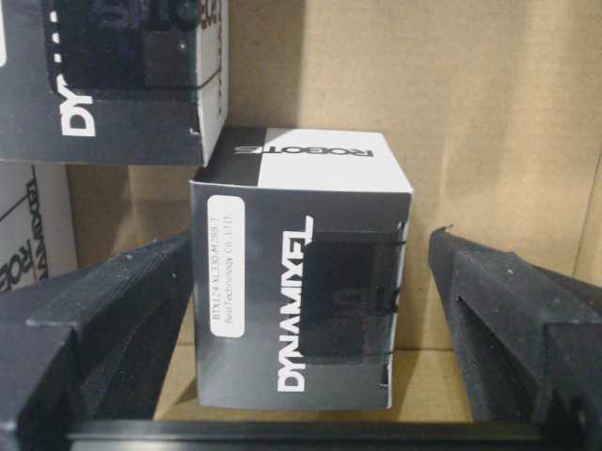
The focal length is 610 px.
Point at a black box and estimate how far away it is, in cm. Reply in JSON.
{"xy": [302, 210], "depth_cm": 13.2}
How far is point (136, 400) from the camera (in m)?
0.12
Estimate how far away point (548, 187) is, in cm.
18.5
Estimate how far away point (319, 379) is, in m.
0.15
